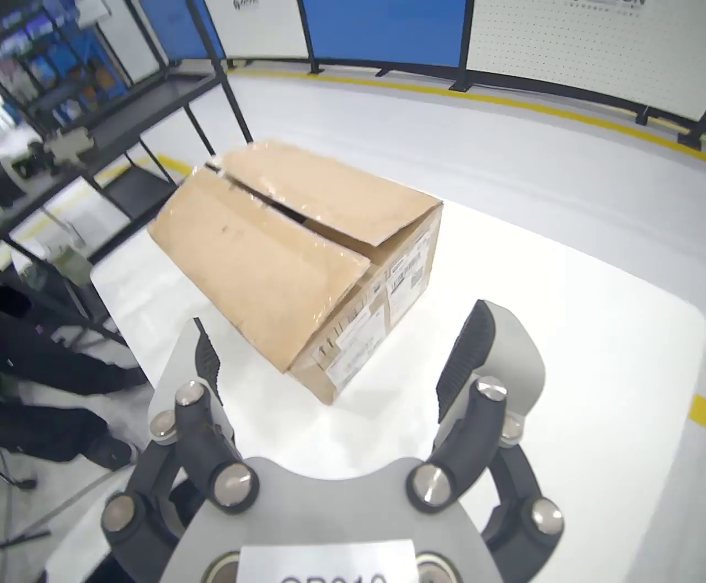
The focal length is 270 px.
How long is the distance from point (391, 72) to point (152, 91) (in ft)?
7.991

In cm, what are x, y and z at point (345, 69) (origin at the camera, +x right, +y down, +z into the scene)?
(1.1, -227.0, 257.1)

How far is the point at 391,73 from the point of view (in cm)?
239.3

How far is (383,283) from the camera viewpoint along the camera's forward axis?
0.277 meters

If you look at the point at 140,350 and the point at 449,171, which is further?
the point at 449,171

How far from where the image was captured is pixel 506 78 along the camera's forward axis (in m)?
1.809

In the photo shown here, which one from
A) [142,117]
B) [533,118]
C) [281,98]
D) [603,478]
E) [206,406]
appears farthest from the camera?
[281,98]

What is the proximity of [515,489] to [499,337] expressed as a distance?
42 mm

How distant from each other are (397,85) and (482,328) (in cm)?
285.0

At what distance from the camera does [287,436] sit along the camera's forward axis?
13.52 inches

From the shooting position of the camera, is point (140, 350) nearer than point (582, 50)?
Yes

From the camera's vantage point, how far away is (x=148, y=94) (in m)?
0.768

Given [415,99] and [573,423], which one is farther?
[415,99]

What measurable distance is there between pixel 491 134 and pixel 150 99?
6.088ft

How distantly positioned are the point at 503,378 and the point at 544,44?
2505mm

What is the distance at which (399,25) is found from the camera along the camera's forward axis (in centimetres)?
191.9

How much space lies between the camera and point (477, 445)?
0.064m

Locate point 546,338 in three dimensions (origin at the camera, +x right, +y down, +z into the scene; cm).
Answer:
(27.0, 6.2, 34.3)

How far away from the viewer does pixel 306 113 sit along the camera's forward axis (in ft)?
7.322

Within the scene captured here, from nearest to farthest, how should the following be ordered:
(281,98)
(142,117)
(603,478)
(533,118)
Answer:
(603,478), (142,117), (533,118), (281,98)

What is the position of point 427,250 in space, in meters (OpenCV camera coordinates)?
(0.101, -0.049, 0.325)

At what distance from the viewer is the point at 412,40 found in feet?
6.444

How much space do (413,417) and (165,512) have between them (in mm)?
308
